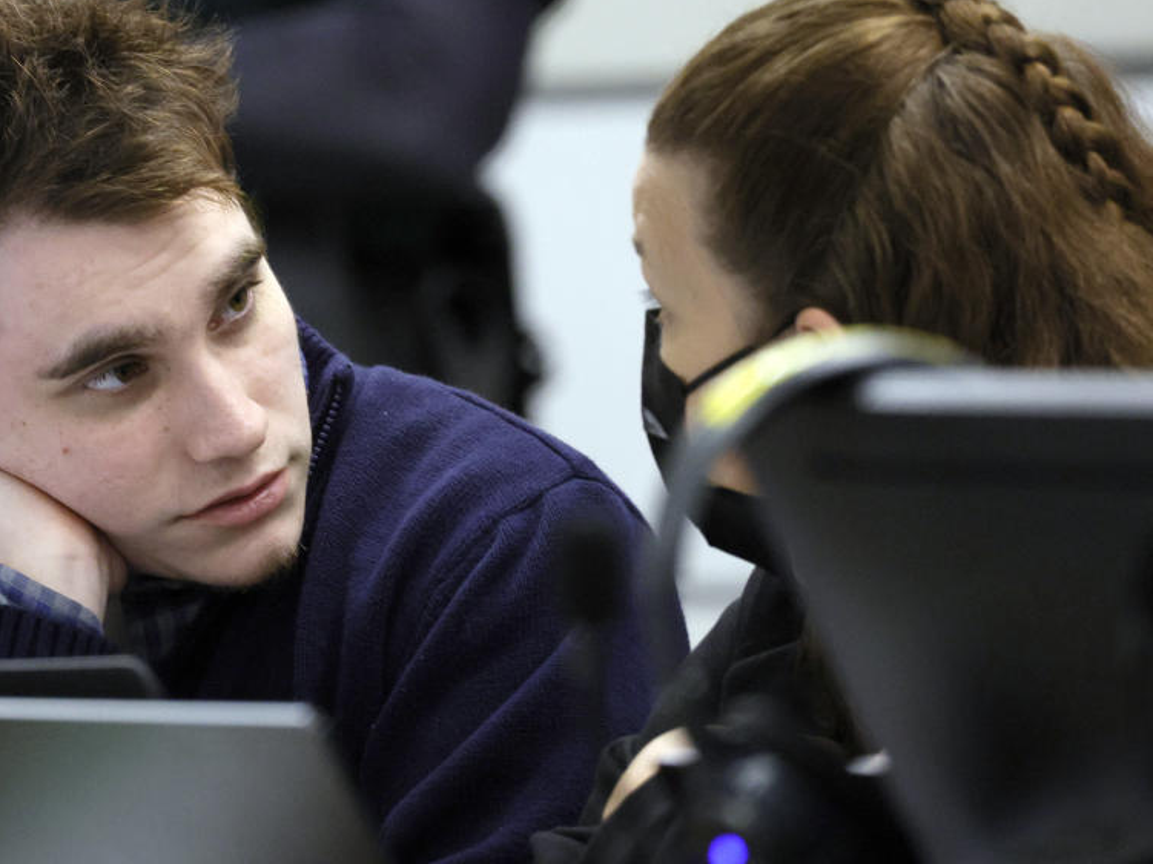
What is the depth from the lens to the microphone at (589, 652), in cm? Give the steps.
Opposite edges: (597, 519), (597, 745)
Physical size across the line of sight ~ 8.6 cm
Size in pixels = 745 - 519 = 226 px
Focal length ~ 8490 px
Depth = focal length * physical size / size in pixels = 8490 * 8.6 / 226 = 323.1 cm
